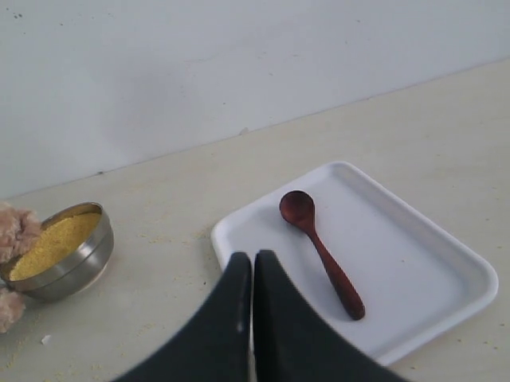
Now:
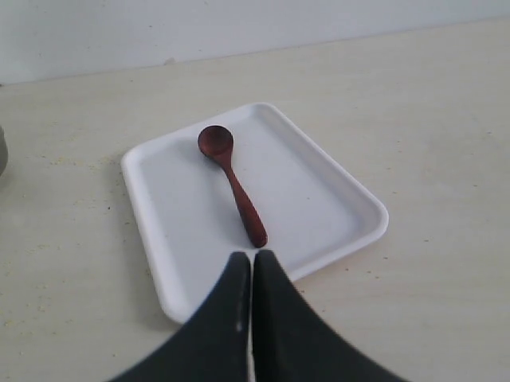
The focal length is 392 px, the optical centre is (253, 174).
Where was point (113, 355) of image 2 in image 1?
out of view
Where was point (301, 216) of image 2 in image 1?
[398, 281]
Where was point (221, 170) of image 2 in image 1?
[306, 236]
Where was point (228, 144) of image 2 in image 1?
[309, 208]
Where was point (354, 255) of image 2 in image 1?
[465, 323]
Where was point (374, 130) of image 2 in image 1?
[463, 178]
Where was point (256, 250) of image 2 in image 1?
[355, 322]
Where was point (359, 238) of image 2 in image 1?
[468, 303]
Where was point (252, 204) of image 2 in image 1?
[343, 272]
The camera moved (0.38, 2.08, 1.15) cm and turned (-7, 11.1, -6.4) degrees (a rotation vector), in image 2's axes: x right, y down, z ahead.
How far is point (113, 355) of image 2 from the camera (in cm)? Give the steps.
Same point in image 1: out of view, so can't triangulate
Estimated depth ≈ 28.4 cm
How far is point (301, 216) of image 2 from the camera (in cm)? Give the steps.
Same point in image 1: (398, 281)
Lens distortion: small
With the camera's turn undone = (398, 281) rotated by (7, -11.1, 6.4) degrees = (305, 237)
Disparity in y = 237 - 216 = 21 px
Pixels from centre = 237 - 174 = 63 px
Depth = (focal length · move down - pixels from centre · move ahead) / disparity = (392 · 2.08 - 63 · 1.15) / 21 = (815.36 - 72.45) / 21 = 742.91 / 21 = 35.4 cm
